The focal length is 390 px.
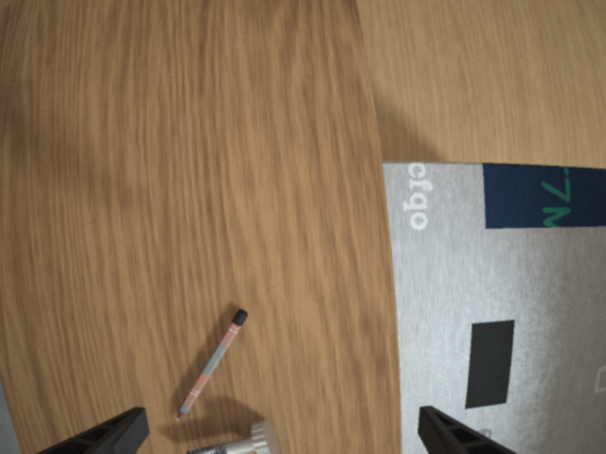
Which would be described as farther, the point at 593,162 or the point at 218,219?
the point at 593,162

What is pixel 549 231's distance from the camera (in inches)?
9.57

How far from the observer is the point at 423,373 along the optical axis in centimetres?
24.5

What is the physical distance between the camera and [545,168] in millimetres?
244

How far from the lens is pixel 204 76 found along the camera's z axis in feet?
0.84

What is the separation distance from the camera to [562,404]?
0.783 feet

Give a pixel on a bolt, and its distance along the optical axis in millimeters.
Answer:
(256, 443), 222 millimeters

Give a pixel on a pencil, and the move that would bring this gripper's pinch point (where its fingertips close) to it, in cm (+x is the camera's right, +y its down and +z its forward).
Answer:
(212,362), offset (-5.2, 1.8, 11.7)

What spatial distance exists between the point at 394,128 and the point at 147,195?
0.85 m

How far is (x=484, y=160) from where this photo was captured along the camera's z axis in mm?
983

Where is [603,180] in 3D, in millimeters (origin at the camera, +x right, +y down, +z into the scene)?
(236, -37, 241)

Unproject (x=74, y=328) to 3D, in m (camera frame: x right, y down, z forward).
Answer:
(-0.176, 0.078, 0.257)

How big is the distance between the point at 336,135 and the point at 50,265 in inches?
9.33

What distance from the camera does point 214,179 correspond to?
0.834ft

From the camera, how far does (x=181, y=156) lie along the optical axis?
0.838 feet

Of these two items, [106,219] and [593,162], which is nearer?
[106,219]

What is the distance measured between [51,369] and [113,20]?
29.1 cm

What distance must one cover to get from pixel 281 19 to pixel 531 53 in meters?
1.10
